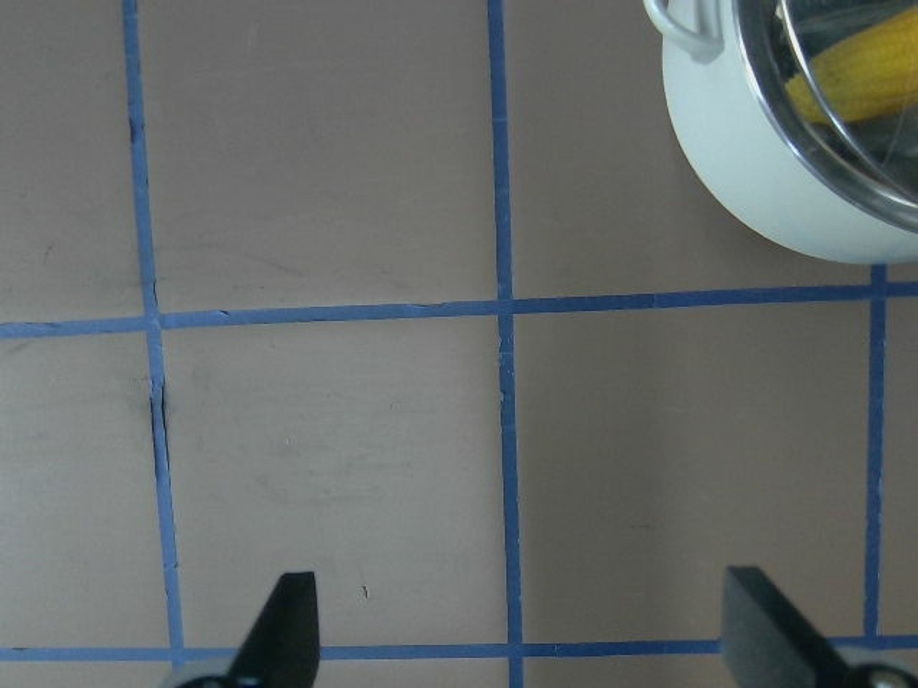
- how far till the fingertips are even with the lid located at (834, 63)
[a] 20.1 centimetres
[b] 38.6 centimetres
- [a] 20.1 centimetres
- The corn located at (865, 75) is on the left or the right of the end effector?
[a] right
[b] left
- [a] right
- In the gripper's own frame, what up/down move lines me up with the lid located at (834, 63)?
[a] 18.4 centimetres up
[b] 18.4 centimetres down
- [a] 18.4 centimetres up
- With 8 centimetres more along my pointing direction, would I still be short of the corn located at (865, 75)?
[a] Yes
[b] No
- [a] Yes
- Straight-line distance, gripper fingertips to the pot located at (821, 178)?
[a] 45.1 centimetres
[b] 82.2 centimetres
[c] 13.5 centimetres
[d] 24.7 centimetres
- [d] 24.7 centimetres
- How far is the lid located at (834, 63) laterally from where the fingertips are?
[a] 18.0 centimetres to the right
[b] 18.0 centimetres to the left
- [a] 18.0 centimetres to the right
